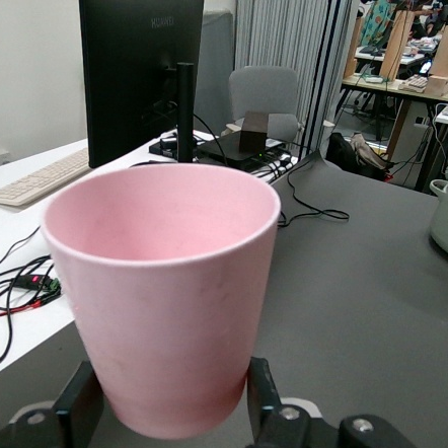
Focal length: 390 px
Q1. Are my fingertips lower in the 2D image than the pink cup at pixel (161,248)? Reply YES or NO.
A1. YES

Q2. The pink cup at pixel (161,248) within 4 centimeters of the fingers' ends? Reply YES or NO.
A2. NO

